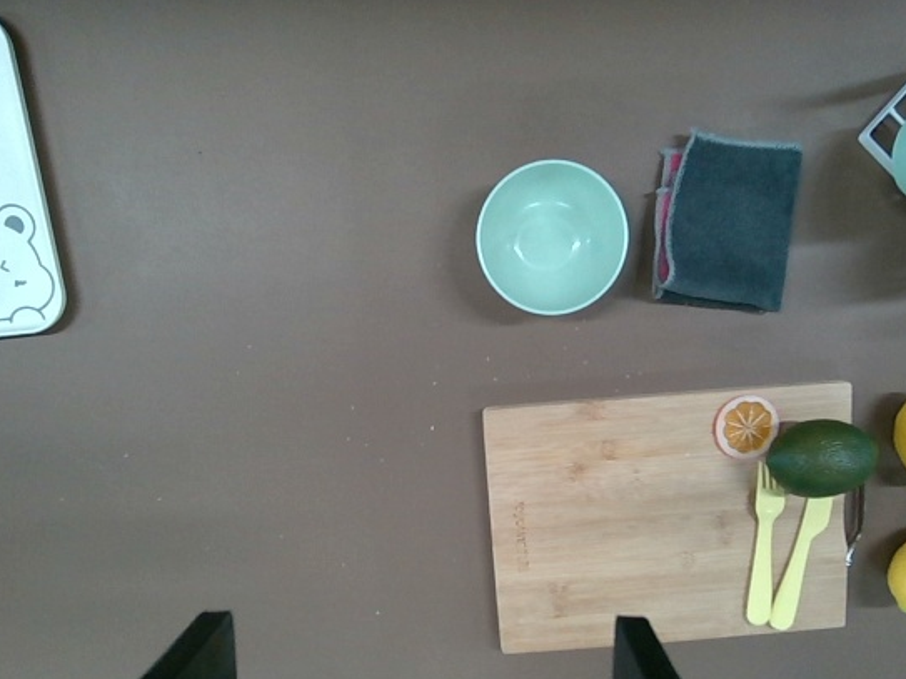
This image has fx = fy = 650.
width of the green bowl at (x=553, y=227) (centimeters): 12.0
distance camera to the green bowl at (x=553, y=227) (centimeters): 54.4
